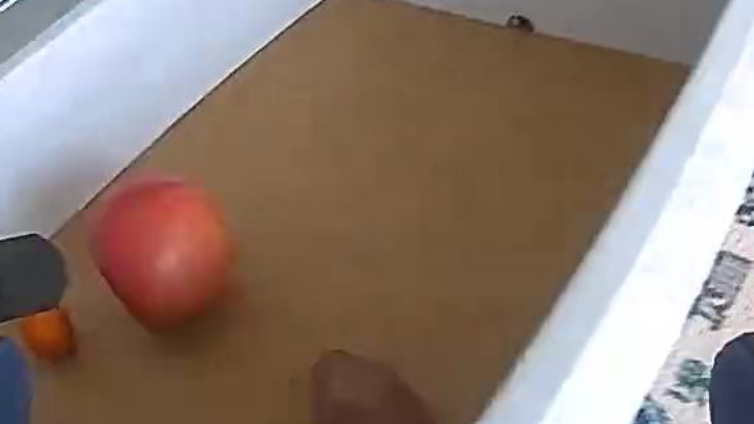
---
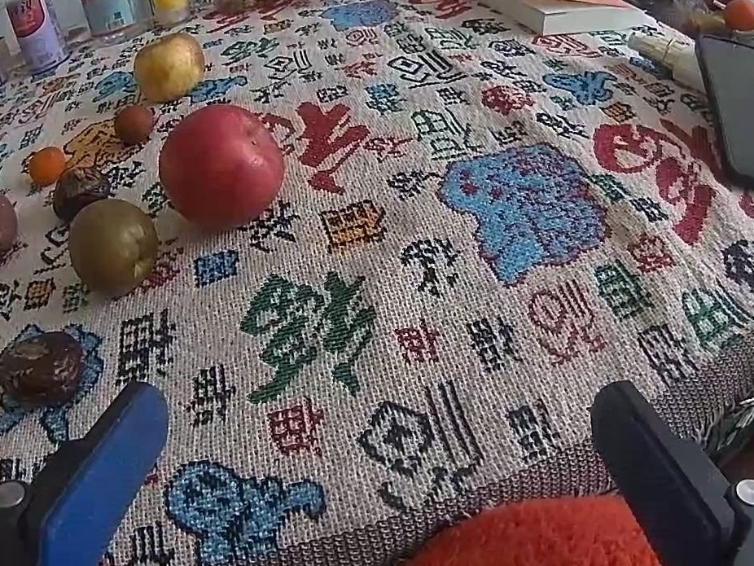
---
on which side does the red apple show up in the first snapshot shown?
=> left
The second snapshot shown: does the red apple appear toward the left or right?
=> left
